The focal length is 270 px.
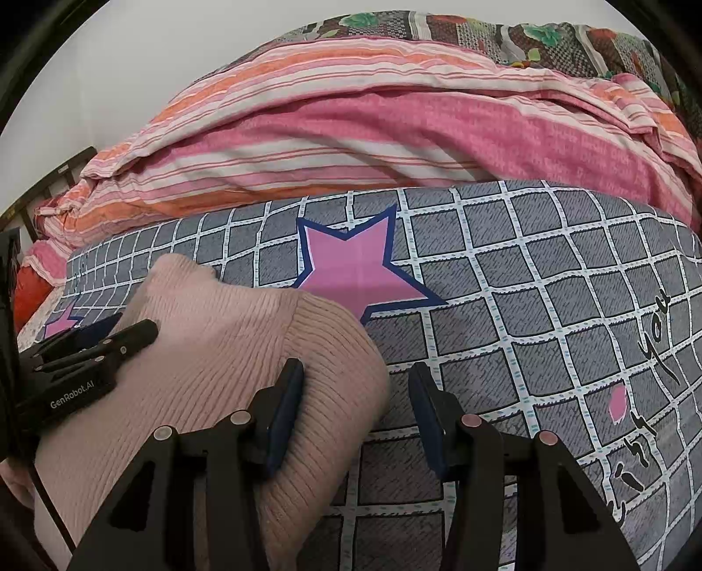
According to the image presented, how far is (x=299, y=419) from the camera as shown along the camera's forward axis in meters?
0.098

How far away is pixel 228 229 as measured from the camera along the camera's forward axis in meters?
0.240

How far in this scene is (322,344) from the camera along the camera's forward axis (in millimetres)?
131

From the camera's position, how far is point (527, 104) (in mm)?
162

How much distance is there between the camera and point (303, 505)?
2.99 inches

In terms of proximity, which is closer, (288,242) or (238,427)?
(238,427)

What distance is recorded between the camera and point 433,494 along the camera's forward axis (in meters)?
0.088

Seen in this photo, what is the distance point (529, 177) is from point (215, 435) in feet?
0.886

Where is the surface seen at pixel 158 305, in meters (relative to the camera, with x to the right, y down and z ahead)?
(-0.160, 0.005, 0.176)

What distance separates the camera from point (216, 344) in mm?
150

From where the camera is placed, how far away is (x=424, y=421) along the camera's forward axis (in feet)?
0.285

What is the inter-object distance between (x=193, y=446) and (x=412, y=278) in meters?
0.159

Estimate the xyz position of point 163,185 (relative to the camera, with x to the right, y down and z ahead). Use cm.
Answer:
(-25.7, -15.2, 27.0)

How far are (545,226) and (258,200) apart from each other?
0.906ft

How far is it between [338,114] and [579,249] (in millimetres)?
228

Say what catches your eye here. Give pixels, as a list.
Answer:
- dark floral blanket [504,34]

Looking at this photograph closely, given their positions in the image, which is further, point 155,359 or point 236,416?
point 155,359

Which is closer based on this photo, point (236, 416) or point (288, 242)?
point (236, 416)
